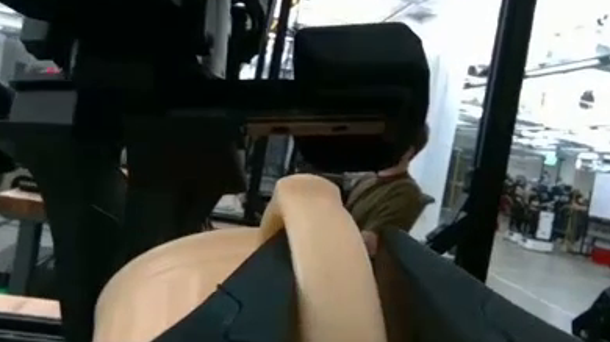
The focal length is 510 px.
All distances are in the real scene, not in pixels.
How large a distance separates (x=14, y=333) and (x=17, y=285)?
45.92 inches

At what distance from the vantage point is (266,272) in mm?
81

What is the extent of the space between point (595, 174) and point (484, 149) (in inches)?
193.42

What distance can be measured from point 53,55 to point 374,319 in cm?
13.9

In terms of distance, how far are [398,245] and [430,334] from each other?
23mm

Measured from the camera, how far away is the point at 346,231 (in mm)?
89

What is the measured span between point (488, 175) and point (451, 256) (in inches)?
4.60

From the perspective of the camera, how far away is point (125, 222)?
6.50 inches

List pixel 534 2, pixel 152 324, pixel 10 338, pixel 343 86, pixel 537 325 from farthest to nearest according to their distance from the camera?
pixel 534 2 > pixel 10 338 > pixel 343 86 > pixel 152 324 > pixel 537 325

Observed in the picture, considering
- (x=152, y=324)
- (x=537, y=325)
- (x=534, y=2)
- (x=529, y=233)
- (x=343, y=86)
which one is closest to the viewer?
(x=537, y=325)

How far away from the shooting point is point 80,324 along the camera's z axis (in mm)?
155

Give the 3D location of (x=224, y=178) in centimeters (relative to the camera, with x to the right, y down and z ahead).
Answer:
(-2.8, 0.3, 17.3)

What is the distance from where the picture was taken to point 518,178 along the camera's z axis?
201.91 inches

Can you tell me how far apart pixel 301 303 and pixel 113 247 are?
0.104 metres

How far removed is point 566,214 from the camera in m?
4.917

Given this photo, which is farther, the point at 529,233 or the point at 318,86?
the point at 529,233

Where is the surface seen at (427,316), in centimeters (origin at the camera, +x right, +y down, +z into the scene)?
(1.8, 2.1, 7.5)

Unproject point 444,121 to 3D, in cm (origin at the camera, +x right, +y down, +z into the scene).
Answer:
(119.0, -42.7, 431.5)

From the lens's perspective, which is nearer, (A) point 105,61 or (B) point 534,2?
(A) point 105,61

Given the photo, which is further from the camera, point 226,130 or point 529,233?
point 529,233

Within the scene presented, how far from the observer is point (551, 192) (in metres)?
4.983

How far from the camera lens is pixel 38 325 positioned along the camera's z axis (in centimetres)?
61.7

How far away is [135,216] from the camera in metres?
0.164
